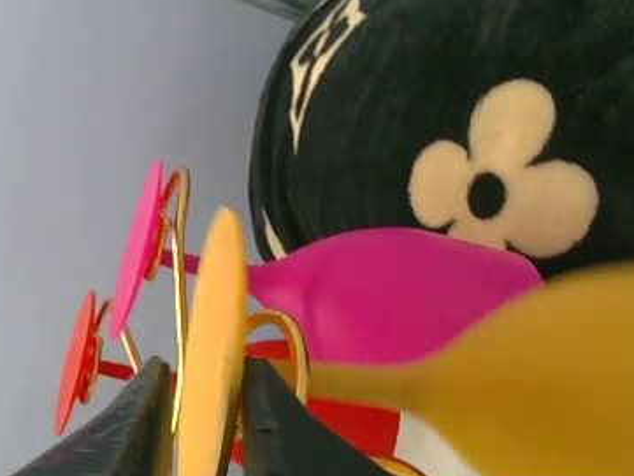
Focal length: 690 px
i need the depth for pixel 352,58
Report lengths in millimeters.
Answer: 475 mm.
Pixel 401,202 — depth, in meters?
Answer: 0.412 m.
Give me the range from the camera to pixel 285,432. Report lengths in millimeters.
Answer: 102 mm.
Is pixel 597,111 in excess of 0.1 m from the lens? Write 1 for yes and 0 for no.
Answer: 1
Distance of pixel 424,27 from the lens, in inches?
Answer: 16.0 in.
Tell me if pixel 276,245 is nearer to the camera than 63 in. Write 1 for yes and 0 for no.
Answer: 1
